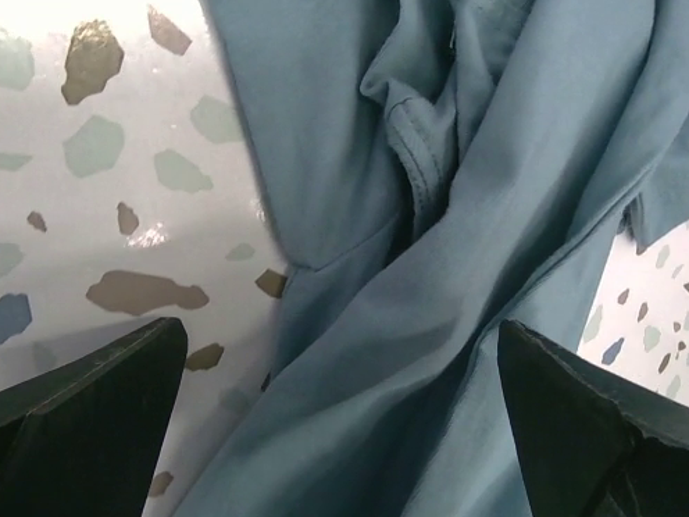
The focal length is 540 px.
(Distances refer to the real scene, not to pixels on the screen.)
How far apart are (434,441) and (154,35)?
13.9 centimetres

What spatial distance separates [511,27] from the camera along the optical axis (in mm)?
153

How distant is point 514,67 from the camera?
0.15 metres

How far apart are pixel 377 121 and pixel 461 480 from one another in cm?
11.1

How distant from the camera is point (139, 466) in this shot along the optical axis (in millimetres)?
122

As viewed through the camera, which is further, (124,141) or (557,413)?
(124,141)

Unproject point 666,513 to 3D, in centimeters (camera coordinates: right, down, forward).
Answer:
(4.0, 3.2, 6.6)

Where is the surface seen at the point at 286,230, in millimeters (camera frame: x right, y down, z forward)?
(-17, -9, 163)

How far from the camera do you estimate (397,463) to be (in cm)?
17.7

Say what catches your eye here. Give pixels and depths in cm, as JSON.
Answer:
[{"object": "blue cloth", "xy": [471, 252], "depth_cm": 15.1}]

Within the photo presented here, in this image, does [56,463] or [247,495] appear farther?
[247,495]

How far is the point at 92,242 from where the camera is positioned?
0.453 ft

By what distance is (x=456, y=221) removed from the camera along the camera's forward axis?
0.491 feet

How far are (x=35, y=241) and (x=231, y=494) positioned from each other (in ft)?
0.28

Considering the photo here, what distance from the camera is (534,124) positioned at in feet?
0.49

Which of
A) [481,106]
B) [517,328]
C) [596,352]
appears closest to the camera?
[517,328]

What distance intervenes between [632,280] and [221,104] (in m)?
0.23

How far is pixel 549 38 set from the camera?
0.491 feet
